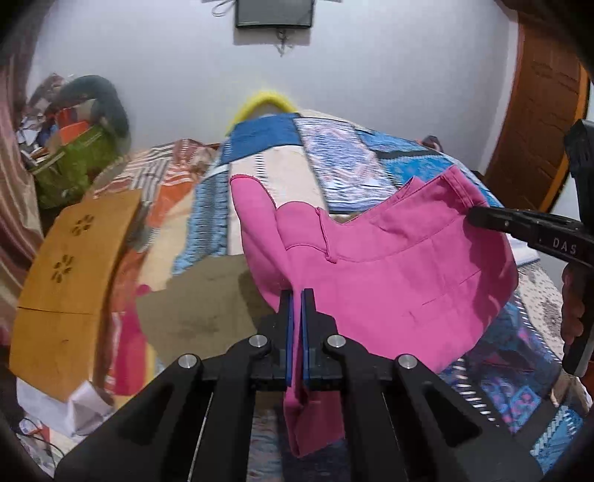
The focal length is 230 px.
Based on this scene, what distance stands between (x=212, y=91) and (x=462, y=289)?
138.1cm

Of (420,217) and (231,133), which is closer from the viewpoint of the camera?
(420,217)

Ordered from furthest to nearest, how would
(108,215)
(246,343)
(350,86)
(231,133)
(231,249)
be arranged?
1. (350,86)
2. (231,133)
3. (108,215)
4. (231,249)
5. (246,343)

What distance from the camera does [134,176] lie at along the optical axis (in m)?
0.57

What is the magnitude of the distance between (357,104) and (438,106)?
708mm

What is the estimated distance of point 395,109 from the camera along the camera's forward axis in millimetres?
1284

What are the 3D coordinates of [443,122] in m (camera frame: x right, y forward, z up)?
(1.172, 1.382, 0.940)

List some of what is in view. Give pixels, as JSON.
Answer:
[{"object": "wooden board", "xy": [71, 274]}, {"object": "wooden door", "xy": [538, 130]}, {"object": "green bag", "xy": [71, 163]}, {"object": "folded pink pants", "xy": [390, 281]}]

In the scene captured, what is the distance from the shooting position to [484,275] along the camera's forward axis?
142 millimetres

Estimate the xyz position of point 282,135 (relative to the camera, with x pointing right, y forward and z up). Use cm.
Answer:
(-3.4, 49.3, 24.3)

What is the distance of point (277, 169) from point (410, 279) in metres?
0.34

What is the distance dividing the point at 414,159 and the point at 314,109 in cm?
96.6

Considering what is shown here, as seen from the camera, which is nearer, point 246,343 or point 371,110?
point 246,343

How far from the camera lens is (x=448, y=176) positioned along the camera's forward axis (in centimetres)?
17.0

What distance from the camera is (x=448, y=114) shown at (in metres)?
1.32

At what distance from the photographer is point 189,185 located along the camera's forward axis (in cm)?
61.9

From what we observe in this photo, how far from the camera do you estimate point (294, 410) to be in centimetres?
8.1

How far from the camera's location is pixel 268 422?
15.2cm
